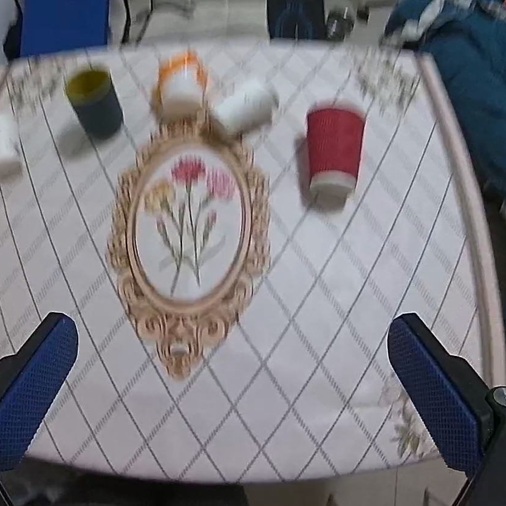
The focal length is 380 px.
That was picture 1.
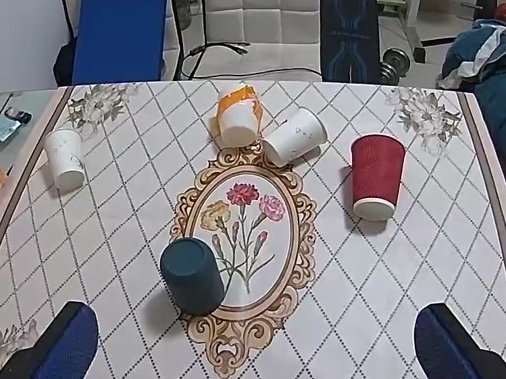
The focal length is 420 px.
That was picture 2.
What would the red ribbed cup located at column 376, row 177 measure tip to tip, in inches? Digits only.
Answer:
5.2
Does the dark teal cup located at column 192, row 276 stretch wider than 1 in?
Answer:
Yes.
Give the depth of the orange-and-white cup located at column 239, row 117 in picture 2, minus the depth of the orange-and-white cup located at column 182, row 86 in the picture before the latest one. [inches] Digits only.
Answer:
5.5
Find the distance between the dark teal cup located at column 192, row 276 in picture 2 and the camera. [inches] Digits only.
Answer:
18.0
